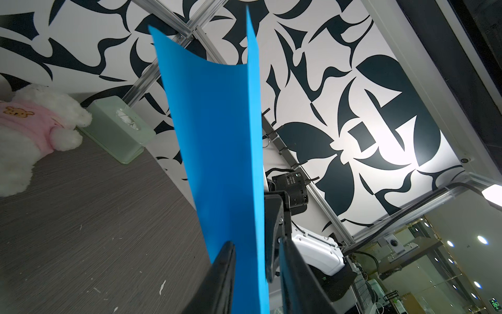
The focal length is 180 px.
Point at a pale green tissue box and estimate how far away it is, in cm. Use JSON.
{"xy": [119, 131], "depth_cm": 56.7}
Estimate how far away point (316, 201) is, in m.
0.735
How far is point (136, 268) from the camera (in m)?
0.463
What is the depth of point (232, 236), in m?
0.103
